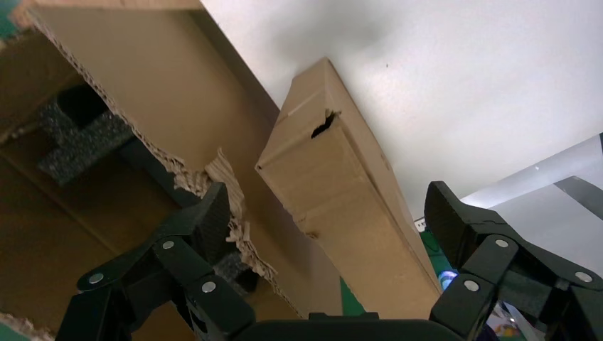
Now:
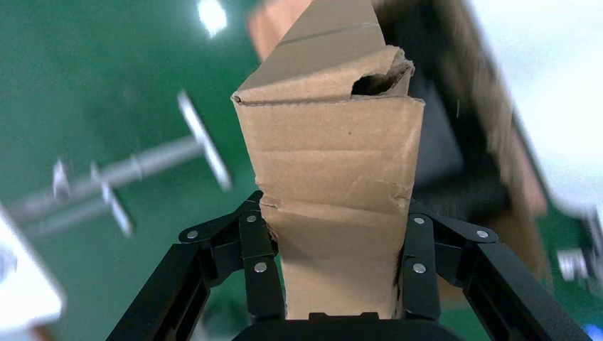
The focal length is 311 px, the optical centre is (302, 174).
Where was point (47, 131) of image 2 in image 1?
out of view
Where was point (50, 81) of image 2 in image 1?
out of view
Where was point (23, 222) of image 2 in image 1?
out of view
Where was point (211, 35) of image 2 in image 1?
out of view
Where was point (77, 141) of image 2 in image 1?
out of view
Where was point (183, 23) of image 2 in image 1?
out of view
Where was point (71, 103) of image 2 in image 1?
out of view
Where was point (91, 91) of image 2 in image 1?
out of view
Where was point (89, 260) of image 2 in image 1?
out of view
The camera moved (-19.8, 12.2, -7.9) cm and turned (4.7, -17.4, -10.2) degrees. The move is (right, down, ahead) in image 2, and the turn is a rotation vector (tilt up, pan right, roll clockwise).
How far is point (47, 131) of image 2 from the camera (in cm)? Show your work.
In image 1: out of view, so can't triangulate
Depth ≈ 116.2 cm
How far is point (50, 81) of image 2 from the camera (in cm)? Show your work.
In image 1: out of view, so can't triangulate
Depth ≈ 113.3 cm
